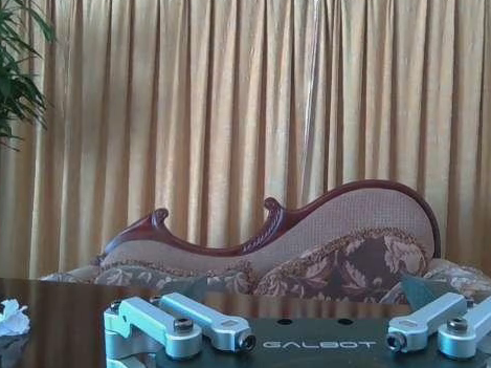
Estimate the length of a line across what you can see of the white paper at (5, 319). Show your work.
Physical size ≈ 4.9 cm
Edge pixels: (5, 300), (5, 336)
Apparent size = 336 - 300 = 36 px
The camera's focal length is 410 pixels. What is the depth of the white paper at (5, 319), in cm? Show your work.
Depth = focal length × physical size / apparent size = 410 × 4.9 / 36 = 55.8 cm
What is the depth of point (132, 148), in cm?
265.8
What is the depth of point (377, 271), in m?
1.683
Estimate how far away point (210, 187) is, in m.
2.603
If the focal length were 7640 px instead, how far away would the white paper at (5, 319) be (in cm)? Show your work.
Depth = focal length × physical size / apparent size = 7640 × 4.9 / 36 = 1039.9 cm
